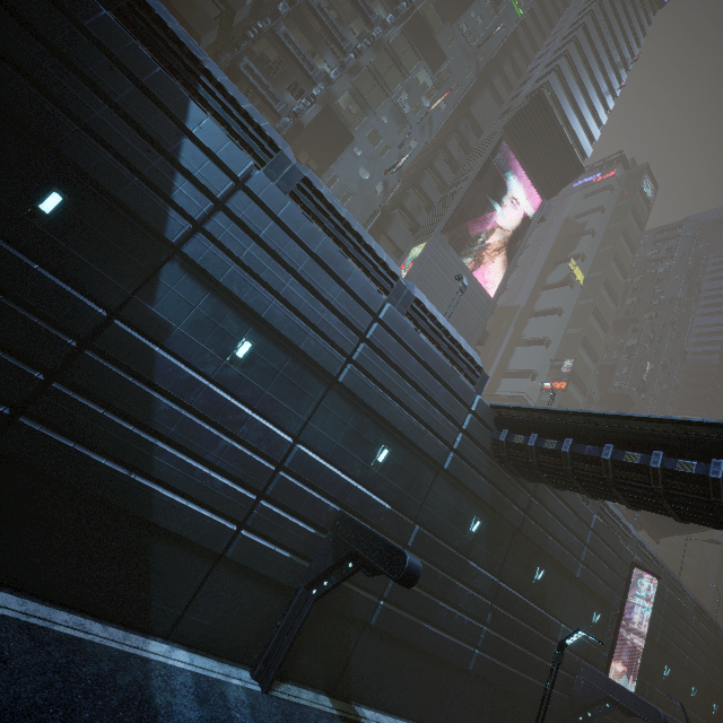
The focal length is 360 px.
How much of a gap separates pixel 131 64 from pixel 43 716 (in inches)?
540

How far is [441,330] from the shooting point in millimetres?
15406

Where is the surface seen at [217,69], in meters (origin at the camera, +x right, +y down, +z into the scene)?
(-4.48, -9.09, 11.25)

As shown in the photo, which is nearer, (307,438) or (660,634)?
(307,438)

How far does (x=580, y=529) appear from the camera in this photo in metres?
19.7

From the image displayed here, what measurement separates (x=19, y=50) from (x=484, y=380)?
57.7 ft

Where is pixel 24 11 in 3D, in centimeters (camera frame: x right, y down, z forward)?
(-760, -788, 815)

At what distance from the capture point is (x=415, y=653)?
1365 centimetres

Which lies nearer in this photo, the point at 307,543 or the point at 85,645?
the point at 85,645

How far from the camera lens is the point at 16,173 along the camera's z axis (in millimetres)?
8141

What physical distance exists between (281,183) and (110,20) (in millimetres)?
5323

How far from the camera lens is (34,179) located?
27.2 feet

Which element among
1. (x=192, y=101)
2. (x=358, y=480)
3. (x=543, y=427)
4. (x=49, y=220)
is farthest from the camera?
(x=543, y=427)

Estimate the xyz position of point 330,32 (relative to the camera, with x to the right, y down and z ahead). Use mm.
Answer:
(-2146, -22745, 24969)

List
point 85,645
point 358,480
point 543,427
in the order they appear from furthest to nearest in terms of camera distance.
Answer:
point 543,427 → point 358,480 → point 85,645

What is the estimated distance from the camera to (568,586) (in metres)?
19.2

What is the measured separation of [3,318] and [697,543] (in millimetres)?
101391

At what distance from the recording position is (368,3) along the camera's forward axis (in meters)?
26.8

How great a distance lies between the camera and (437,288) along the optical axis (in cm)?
2994

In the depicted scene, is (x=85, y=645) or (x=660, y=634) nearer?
(x=85, y=645)

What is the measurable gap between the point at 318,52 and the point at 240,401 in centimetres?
2861

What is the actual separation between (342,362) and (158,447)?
5854mm

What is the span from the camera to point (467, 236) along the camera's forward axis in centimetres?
5366
